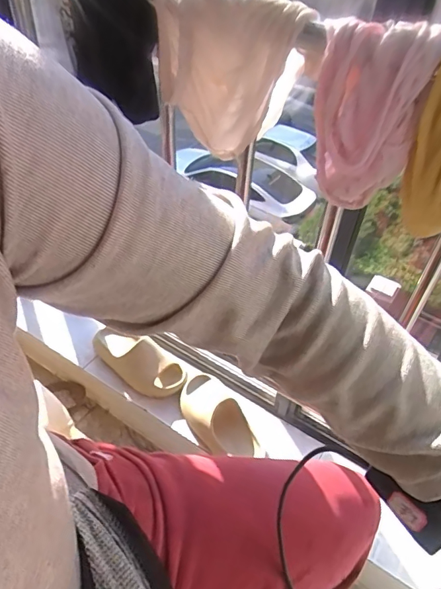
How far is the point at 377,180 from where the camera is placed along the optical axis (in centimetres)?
48.1

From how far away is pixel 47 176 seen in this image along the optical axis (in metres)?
0.203

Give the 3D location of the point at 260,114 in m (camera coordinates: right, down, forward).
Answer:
(0.049, -0.218, 0.558)

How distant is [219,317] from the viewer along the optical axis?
0.288m

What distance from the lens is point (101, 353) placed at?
114.3 cm

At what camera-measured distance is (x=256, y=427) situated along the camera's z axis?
1.089m

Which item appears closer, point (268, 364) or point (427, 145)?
point (268, 364)

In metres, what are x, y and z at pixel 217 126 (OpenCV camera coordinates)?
(-0.004, -0.218, 0.598)

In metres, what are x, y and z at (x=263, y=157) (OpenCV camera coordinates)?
(0.065, -0.205, 0.691)

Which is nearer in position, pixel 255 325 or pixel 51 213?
pixel 51 213

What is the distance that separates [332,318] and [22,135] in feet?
0.659

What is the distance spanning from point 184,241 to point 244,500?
357 millimetres

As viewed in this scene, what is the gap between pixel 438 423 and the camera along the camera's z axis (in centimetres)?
28.5

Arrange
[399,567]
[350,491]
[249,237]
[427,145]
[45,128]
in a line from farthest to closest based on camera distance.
[399,567]
[350,491]
[427,145]
[249,237]
[45,128]

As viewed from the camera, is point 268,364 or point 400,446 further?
point 268,364

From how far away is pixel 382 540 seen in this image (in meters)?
0.878

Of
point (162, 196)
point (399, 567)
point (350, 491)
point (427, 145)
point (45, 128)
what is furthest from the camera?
point (399, 567)

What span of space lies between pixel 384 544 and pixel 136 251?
89.1cm

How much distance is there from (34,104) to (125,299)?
113 millimetres

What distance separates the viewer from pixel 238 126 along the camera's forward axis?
580 mm

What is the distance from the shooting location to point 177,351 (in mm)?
1182

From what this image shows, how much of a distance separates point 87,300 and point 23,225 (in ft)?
0.225

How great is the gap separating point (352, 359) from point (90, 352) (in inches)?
38.08
